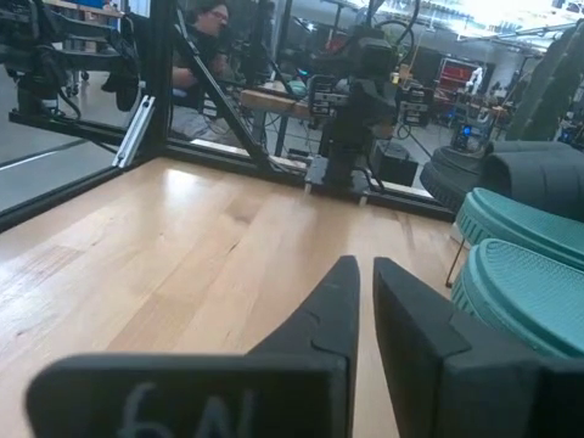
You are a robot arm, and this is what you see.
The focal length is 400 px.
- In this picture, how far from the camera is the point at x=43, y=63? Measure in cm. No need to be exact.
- Approximately 75 centimeters
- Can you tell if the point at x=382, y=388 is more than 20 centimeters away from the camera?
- Yep
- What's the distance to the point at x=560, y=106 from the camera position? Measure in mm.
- Approximately 553 millimeters
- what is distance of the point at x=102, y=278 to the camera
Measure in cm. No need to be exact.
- Approximately 40 centimeters
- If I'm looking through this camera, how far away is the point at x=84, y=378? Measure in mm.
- Approximately 36 millimeters
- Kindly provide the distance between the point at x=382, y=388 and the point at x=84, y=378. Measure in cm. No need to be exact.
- Approximately 33 centimeters
